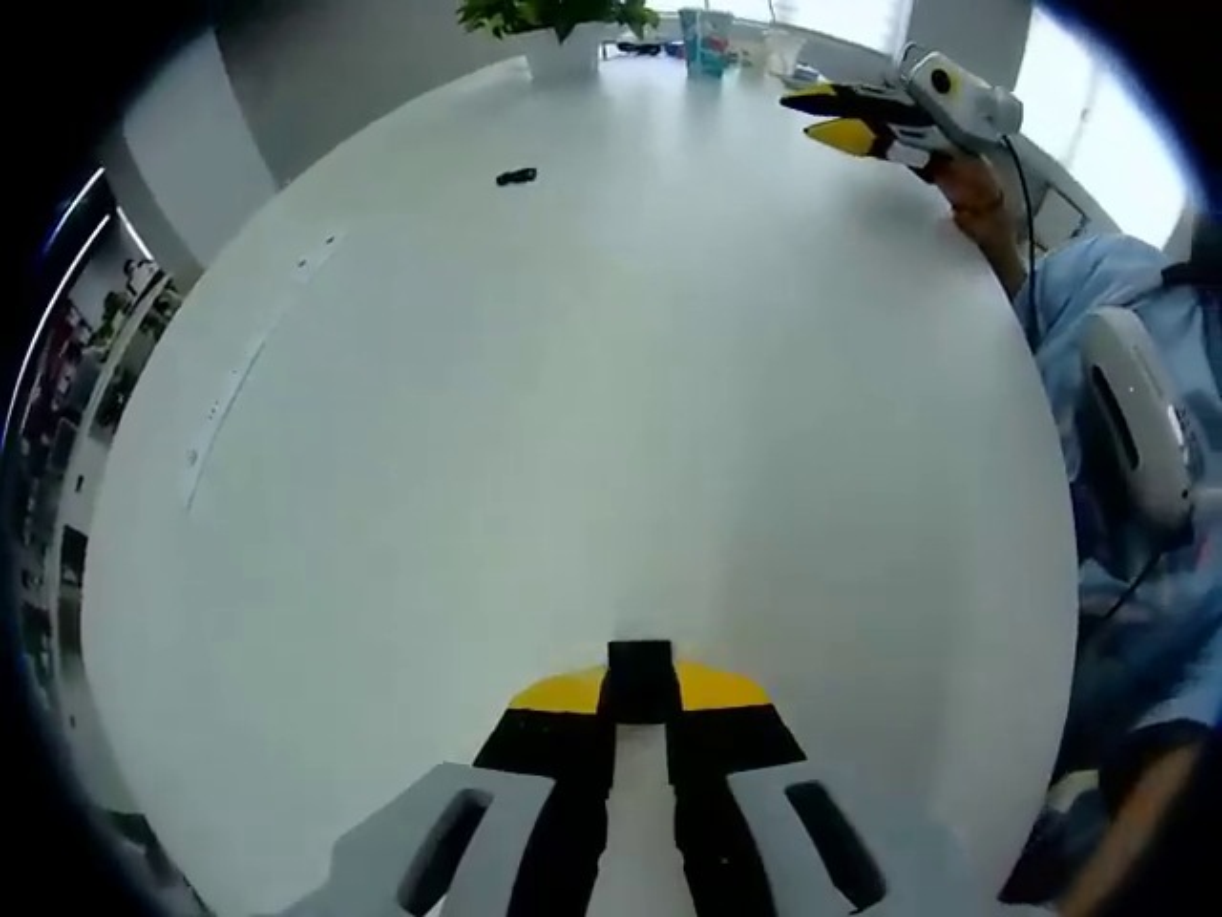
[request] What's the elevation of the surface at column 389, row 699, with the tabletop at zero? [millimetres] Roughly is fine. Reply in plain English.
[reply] It's 0 mm up.
